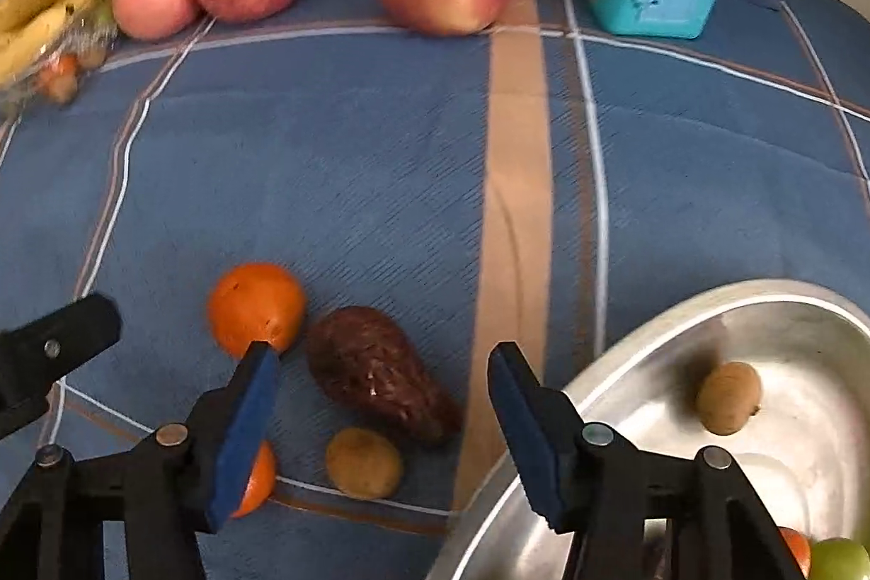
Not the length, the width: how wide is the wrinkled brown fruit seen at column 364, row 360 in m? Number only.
0.027
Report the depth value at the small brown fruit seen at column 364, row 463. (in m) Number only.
0.122
